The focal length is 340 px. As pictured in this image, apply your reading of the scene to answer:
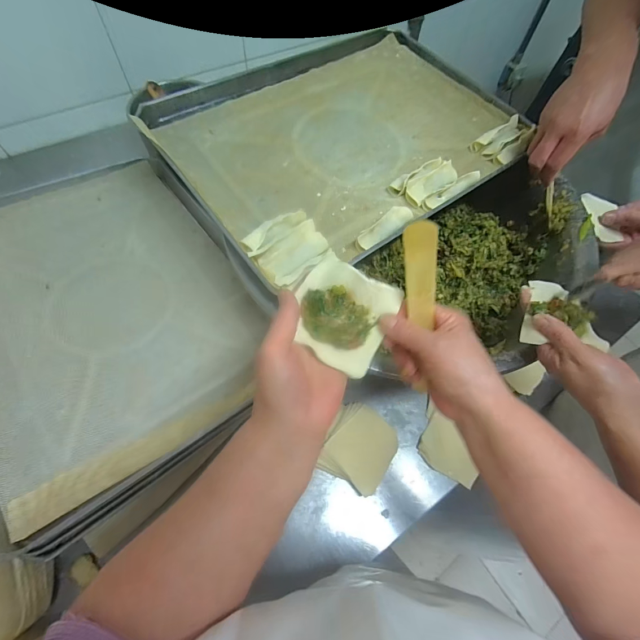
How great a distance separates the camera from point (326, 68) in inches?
26.03

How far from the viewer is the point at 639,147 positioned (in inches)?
23.18

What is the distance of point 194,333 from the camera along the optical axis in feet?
1.728

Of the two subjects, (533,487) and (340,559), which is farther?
(340,559)

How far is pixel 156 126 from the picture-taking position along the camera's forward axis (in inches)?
21.29

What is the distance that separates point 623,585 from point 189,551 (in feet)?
0.952

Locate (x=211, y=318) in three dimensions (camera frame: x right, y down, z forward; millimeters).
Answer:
(-174, -3, 541)

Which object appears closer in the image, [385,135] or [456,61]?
[385,135]

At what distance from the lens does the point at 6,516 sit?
367 millimetres

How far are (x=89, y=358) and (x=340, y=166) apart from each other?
0.485 m

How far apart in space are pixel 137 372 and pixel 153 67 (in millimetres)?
755

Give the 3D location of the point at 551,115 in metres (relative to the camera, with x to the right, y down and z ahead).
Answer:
(0.334, -0.294, 0.486)

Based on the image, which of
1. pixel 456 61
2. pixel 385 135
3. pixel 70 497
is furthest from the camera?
pixel 456 61

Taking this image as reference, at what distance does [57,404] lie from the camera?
1.455 ft

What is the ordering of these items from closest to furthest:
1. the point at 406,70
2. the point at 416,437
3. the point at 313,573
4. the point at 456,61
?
the point at 313,573 → the point at 416,437 → the point at 406,70 → the point at 456,61

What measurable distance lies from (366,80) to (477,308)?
0.493m

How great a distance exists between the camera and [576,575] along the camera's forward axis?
238mm

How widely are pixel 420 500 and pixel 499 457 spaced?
271 mm

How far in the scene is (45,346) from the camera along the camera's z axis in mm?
488

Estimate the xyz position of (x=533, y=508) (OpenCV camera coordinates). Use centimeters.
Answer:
(16.0, 14.1, 25.3)

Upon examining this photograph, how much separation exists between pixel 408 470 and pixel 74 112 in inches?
42.52

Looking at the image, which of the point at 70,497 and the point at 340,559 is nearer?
the point at 70,497

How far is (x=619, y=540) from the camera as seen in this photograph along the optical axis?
223 mm
